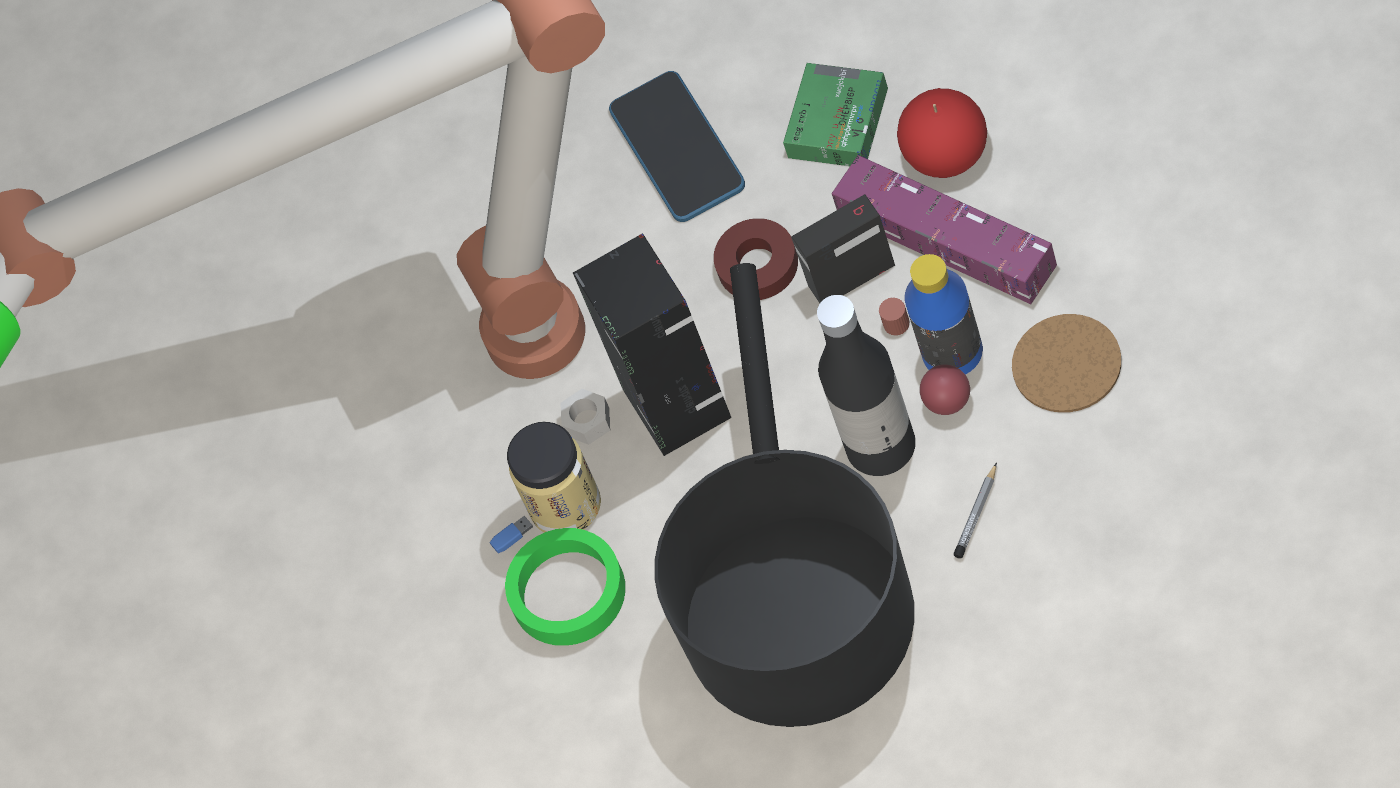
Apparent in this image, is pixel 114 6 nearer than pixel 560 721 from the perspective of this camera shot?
No

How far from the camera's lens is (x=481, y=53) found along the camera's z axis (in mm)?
3773

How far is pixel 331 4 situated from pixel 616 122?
31.4 centimetres

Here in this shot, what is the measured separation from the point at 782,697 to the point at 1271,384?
1.631ft

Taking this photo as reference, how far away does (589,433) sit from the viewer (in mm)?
4054

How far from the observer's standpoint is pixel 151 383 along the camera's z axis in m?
4.181

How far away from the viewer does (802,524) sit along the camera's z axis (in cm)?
398.6

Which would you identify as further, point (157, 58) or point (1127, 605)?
point (157, 58)

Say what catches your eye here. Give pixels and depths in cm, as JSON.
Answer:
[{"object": "pot", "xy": [783, 568], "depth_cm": 397.0}, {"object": "box", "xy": [843, 249], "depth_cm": 403.2}]

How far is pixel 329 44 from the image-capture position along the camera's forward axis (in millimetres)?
4319

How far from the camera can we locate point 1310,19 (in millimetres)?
4132

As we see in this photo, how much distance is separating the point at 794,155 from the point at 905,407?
30.8 centimetres

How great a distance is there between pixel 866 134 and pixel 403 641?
600 mm

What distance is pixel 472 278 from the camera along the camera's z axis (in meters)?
4.026

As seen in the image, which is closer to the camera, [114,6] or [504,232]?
[504,232]

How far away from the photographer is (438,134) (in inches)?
167.29

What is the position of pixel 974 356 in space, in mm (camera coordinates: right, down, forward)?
(232, -32, 4018)

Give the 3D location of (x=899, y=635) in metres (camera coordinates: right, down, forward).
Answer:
(0.163, 0.197, 3.881)
